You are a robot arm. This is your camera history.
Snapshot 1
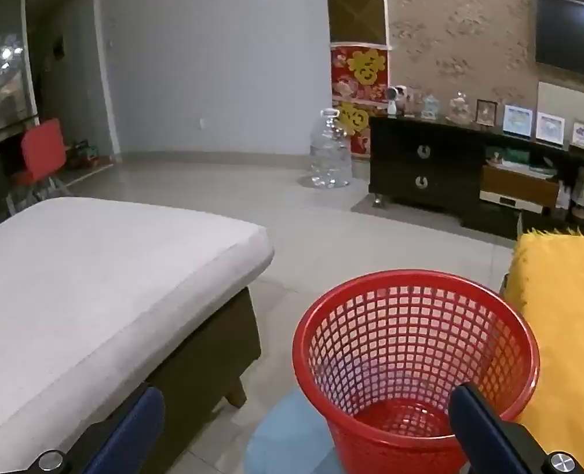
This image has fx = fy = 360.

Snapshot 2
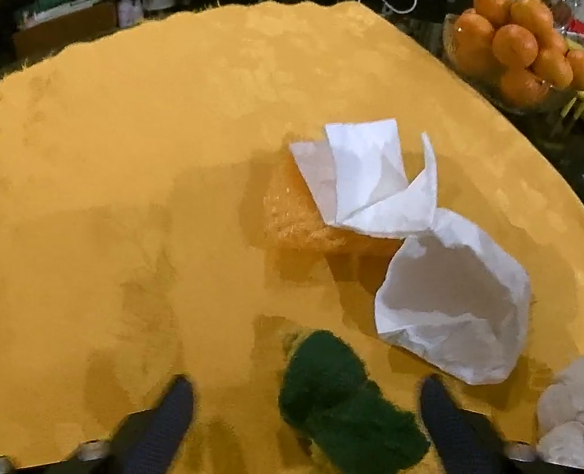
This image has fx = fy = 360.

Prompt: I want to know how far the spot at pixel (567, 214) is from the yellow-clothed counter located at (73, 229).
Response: 0.3 m.

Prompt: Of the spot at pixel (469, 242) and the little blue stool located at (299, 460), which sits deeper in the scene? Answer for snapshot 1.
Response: The spot at pixel (469, 242).

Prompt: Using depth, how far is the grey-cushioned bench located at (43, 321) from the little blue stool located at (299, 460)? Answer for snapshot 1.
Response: 0.4 m.

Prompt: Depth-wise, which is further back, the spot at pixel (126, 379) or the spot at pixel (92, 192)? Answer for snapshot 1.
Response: The spot at pixel (92, 192).

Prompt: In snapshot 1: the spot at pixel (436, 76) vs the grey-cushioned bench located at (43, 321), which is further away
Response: The spot at pixel (436, 76).

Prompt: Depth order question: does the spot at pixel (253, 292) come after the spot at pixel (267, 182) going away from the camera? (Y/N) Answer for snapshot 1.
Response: N.

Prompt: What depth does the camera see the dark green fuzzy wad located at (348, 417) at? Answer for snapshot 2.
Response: 0.1 m.

